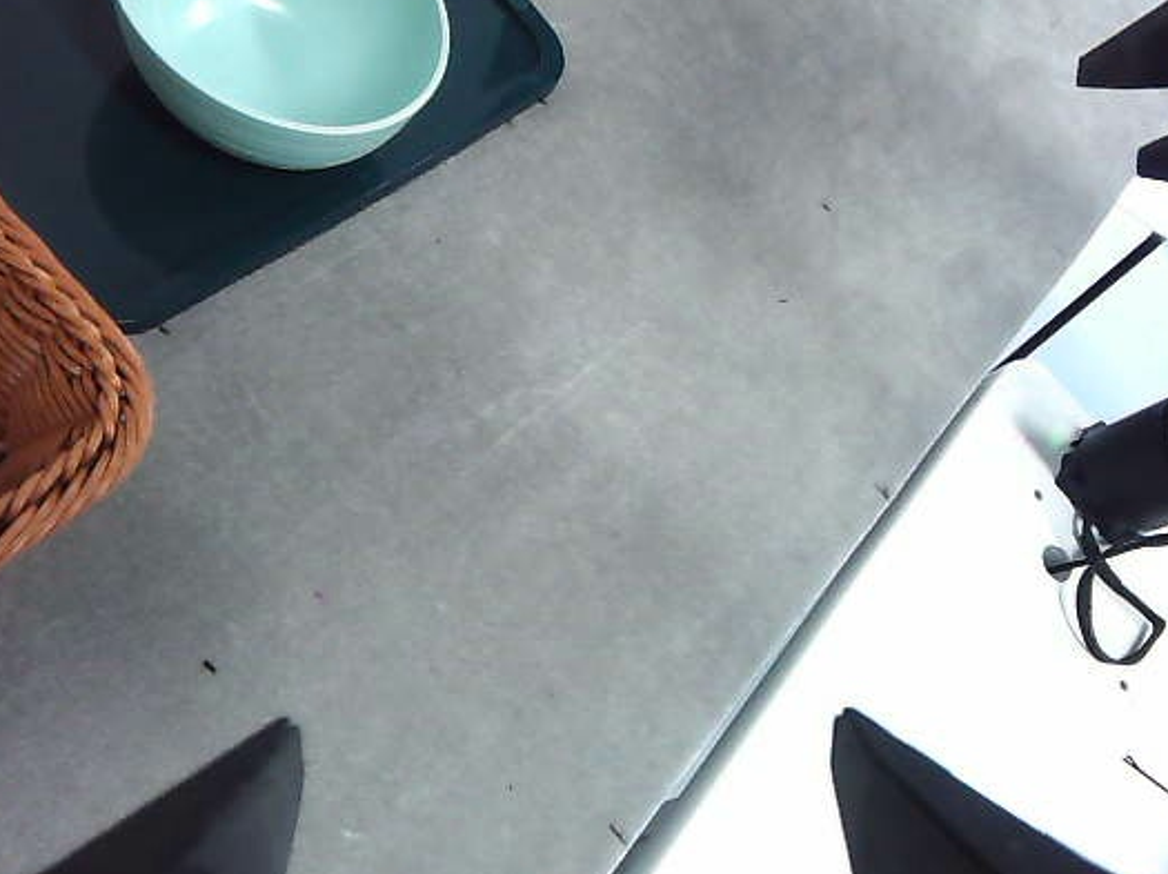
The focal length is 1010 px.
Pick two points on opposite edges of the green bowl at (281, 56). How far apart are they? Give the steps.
True span ≈ 10.9 cm
Edge pixels: (136, 67), (446, 67)
Span in the image = 446 - 136 = 310 px
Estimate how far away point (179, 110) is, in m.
0.364
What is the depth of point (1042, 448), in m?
0.549
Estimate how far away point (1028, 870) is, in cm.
8.4
